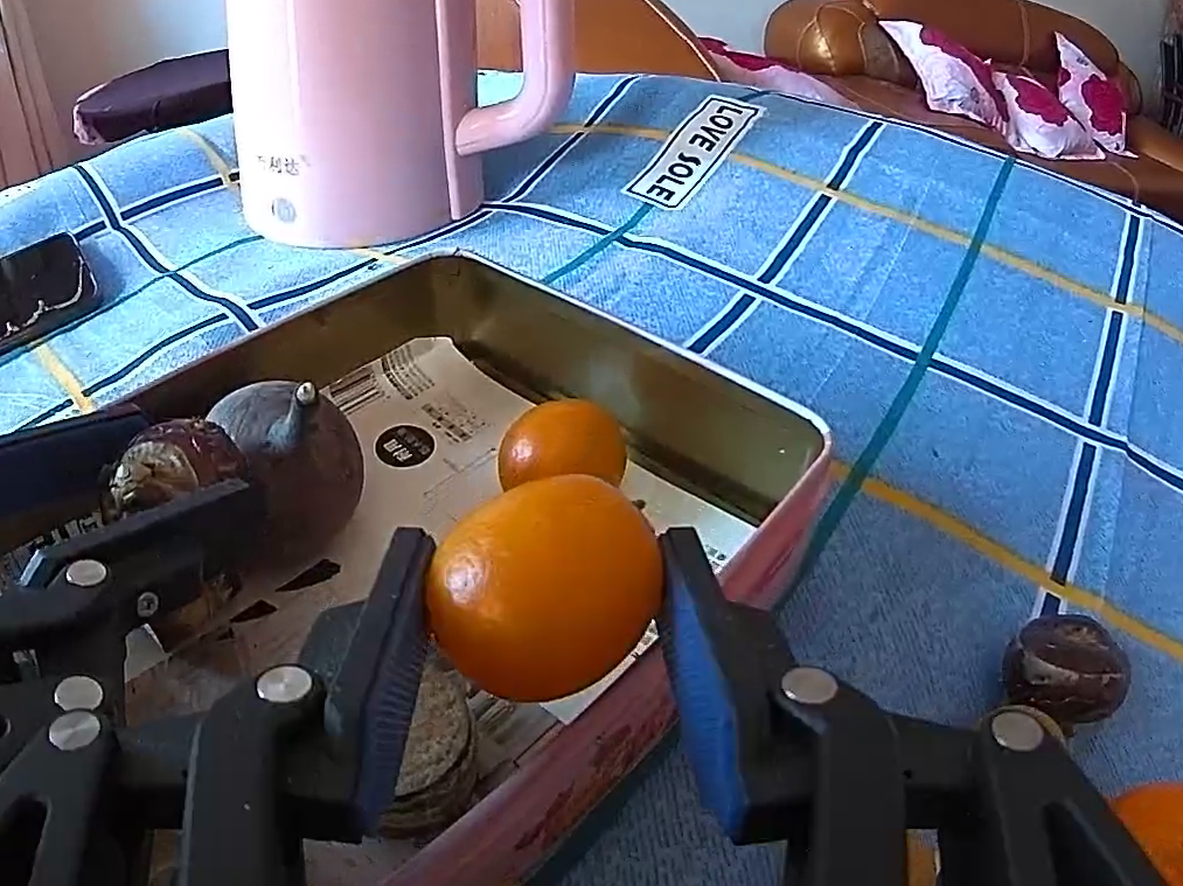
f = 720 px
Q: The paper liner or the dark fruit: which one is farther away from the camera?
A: paper liner
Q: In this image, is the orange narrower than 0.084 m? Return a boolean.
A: true
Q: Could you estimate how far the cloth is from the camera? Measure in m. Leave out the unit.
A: 0.251
